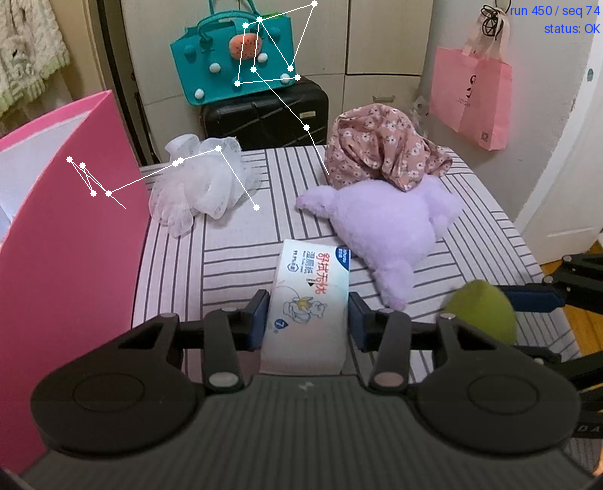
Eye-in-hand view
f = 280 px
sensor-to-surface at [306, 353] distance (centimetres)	12
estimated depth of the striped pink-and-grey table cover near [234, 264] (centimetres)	18
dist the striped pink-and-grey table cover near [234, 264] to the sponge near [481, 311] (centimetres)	15
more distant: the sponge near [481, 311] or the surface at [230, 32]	surface at [230, 32]
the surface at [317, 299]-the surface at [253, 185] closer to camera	surface at [317, 299]
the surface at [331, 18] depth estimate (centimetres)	69
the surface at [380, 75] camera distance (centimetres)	89
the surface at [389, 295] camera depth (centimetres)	16
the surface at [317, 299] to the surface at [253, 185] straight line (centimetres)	12
